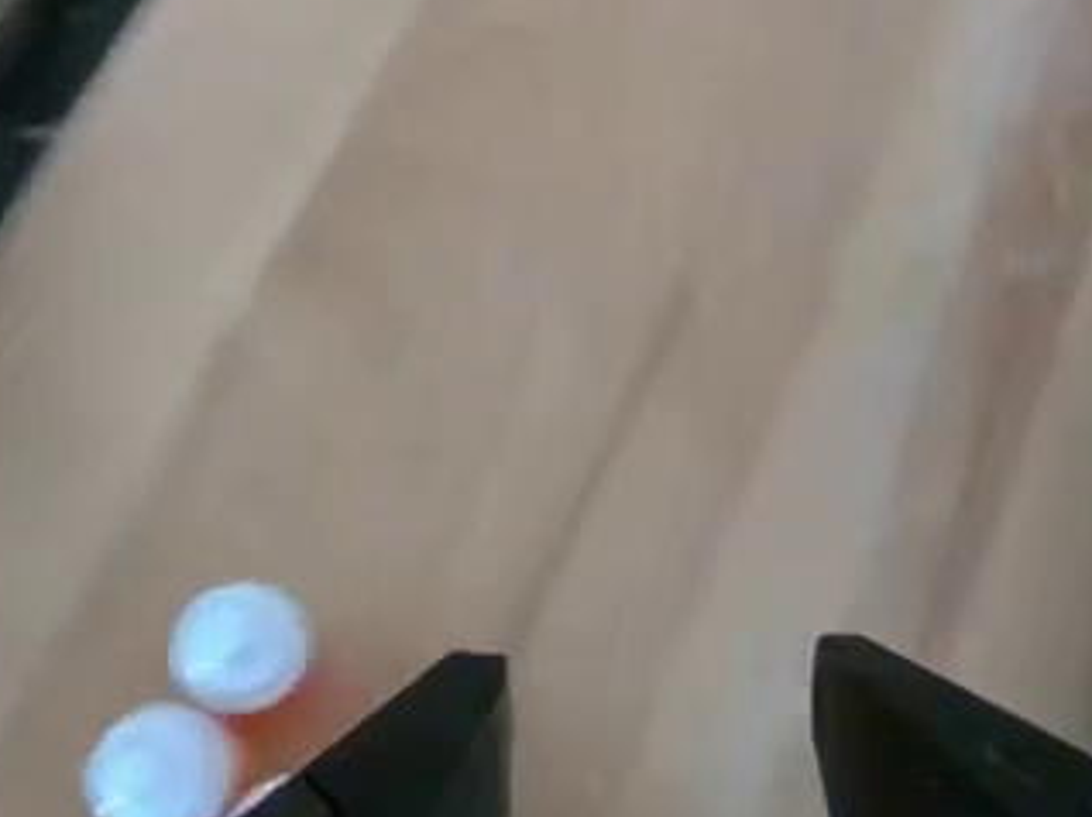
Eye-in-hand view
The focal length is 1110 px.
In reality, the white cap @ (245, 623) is 2 centimetres wide.
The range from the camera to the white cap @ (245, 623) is 14 centimetres.
